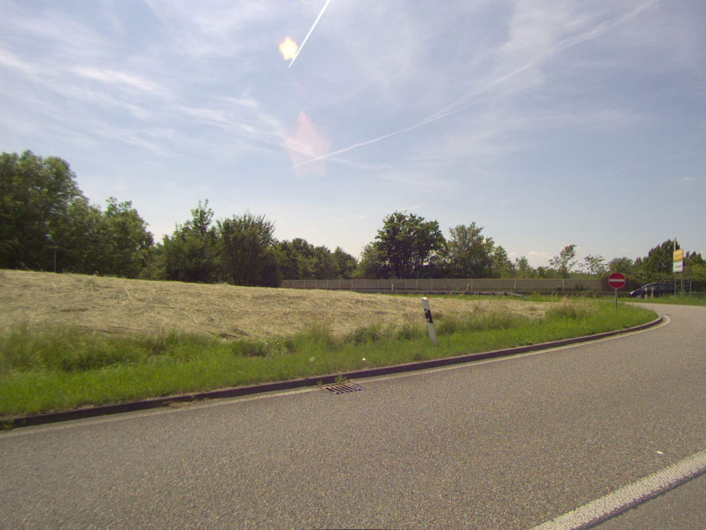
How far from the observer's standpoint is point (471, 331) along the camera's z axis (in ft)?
30.0

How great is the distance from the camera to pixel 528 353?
26.4ft

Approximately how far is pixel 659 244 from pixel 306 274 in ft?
186

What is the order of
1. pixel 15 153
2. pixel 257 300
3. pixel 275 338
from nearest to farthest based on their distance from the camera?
1. pixel 275 338
2. pixel 257 300
3. pixel 15 153

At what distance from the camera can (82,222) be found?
3842cm

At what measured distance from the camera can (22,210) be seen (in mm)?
30916

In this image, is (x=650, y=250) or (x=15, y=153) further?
(x=650, y=250)

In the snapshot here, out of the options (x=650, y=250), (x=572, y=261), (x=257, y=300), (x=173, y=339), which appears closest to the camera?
(x=173, y=339)

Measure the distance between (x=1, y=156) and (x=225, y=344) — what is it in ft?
111

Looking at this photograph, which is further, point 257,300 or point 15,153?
point 15,153

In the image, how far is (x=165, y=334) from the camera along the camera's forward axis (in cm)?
806

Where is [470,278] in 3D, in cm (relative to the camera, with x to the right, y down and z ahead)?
(1425, 156, 5270)

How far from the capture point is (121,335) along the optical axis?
7820 mm

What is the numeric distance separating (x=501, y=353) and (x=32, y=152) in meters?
39.9

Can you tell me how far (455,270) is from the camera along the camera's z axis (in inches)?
2312

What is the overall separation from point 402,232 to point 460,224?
9.40 metres

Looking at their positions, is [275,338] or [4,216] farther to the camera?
[4,216]

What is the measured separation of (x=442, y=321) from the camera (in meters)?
10.5

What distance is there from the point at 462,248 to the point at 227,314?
54483 millimetres

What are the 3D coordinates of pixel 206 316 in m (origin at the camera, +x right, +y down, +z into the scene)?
(-3.39, 1.15, 10.08)

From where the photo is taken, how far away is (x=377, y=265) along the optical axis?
2371 inches

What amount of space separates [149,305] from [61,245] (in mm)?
27278

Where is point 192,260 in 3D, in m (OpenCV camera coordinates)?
(-13.14, -0.36, 35.68)
